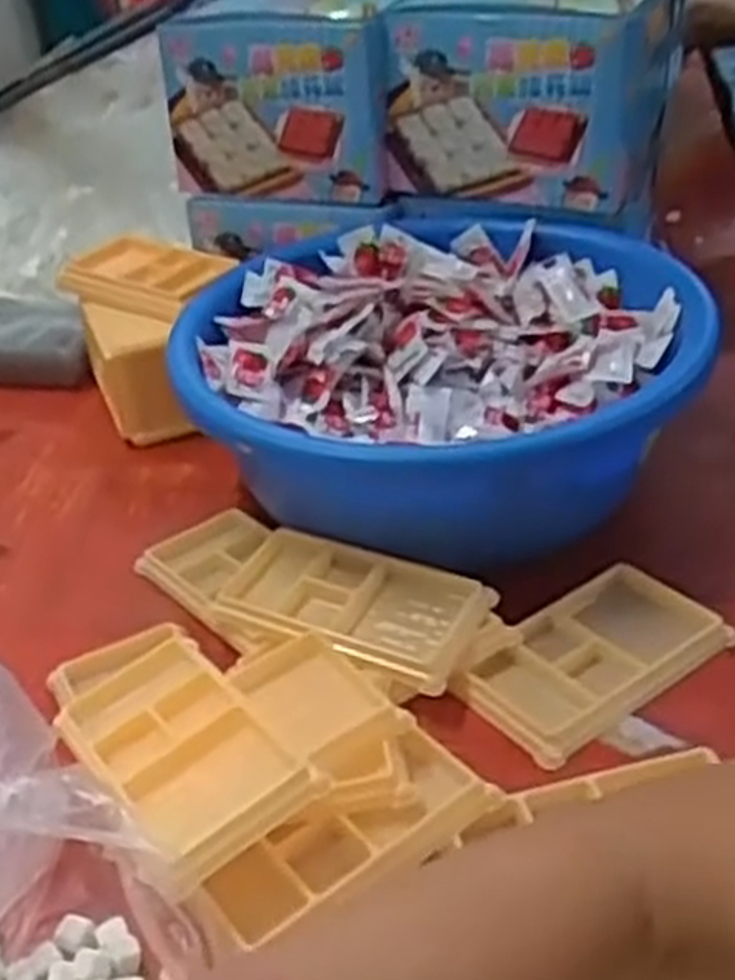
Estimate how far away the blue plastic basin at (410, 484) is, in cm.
73.5
